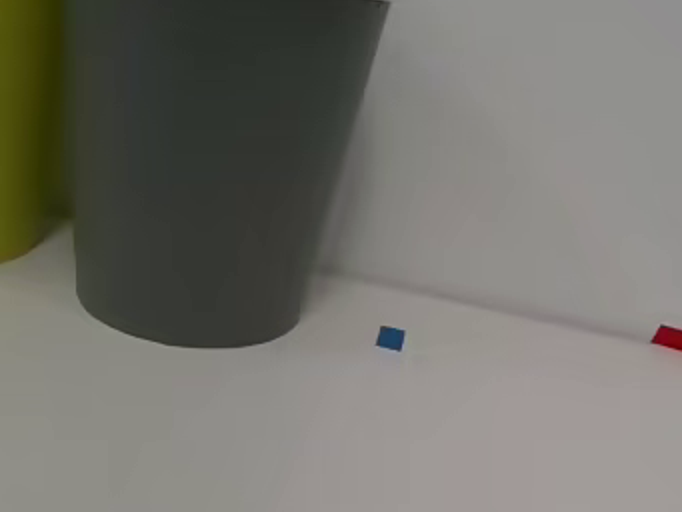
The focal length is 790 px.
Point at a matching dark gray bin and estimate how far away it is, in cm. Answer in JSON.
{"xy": [207, 149], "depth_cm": 44.0}
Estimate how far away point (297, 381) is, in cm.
49.2
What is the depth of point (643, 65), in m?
0.595
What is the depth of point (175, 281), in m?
0.478
